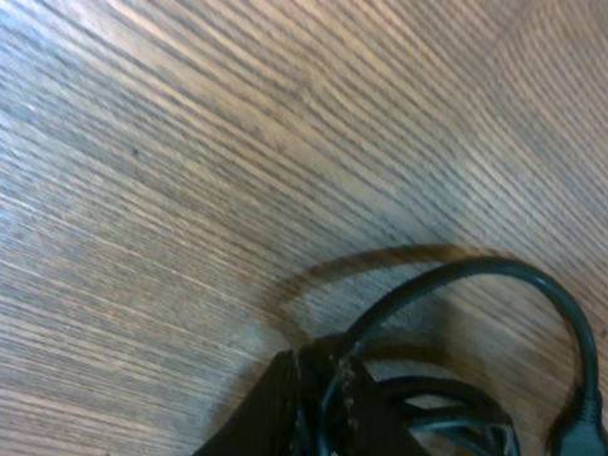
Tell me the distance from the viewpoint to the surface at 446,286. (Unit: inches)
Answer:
5.2 inches
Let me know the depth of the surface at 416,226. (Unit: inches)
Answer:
4.7 inches
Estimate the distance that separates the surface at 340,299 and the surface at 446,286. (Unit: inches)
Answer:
1.4 inches
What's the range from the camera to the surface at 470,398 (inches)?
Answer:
5.5 inches
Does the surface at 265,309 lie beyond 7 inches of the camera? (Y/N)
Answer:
N
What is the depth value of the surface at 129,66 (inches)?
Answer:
3.5 inches
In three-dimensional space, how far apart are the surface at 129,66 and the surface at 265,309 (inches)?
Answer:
2.8 inches
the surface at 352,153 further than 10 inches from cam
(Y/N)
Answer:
N
